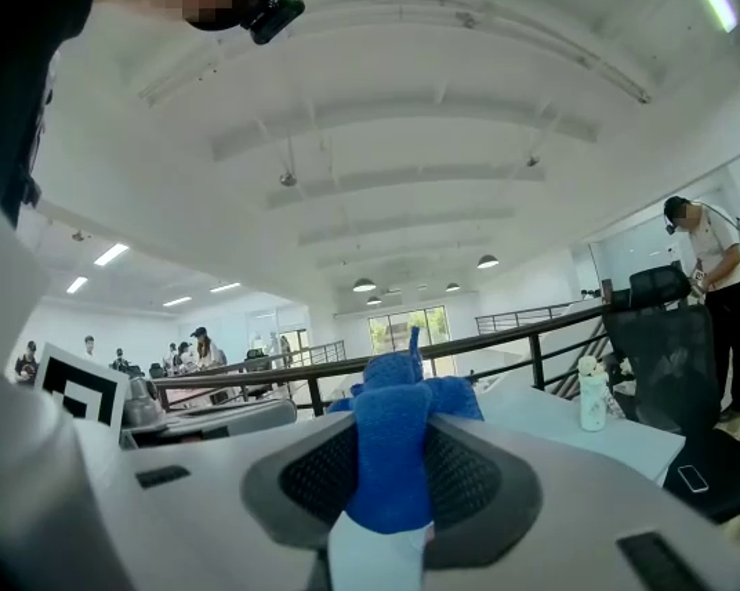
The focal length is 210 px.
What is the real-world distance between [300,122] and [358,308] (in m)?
6.27

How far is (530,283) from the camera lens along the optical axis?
460.0cm

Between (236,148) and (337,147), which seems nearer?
(236,148)

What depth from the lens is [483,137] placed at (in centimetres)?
259.5

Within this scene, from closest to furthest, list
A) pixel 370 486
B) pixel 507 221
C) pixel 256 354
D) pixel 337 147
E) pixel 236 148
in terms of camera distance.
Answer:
pixel 370 486 → pixel 236 148 → pixel 337 147 → pixel 256 354 → pixel 507 221

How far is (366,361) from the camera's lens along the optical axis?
115.2 centimetres

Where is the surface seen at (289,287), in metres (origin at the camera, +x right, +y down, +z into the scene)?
(-1.912, -0.187, 4.786)

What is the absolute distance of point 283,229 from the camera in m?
4.56

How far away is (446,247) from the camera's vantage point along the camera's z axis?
19.584 feet

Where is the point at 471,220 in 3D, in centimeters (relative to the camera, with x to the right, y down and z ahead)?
(261.0, -200.3, 485.2)

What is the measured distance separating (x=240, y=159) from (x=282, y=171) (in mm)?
688

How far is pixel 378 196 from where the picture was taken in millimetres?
4024

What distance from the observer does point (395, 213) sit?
463.8 centimetres

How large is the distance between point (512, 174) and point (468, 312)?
194.59 inches

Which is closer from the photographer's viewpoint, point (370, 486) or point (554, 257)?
point (370, 486)

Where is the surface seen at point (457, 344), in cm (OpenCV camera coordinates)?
(51.4, 28.9, 112.4)

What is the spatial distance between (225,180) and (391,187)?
2.88m

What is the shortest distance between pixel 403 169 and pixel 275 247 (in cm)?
311.0

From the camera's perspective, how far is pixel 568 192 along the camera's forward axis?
290.0cm

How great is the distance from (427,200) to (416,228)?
0.97 meters

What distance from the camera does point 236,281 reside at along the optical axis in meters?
3.06

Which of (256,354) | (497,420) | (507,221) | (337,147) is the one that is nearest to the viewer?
(497,420)

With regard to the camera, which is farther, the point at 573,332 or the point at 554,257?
the point at 554,257
